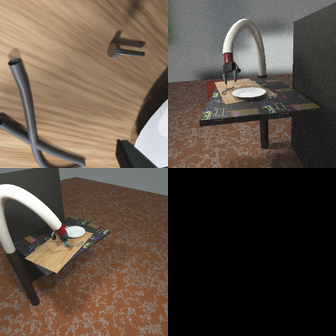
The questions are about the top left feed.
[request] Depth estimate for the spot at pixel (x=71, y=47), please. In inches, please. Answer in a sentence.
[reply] As far as I can tell, the spot at pixel (x=71, y=47) is 4.9 inches from the camera.
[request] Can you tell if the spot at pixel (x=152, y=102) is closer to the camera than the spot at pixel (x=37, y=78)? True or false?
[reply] False.
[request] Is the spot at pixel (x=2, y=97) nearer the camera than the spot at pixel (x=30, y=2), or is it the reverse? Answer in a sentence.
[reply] Out of the spot at pixel (x=2, y=97) and the spot at pixel (x=30, y=2), closest to the camera is the spot at pixel (x=30, y=2).
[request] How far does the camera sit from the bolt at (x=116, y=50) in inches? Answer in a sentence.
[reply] Along the camera's viewing axis, the bolt at (x=116, y=50) is 5.1 inches out.
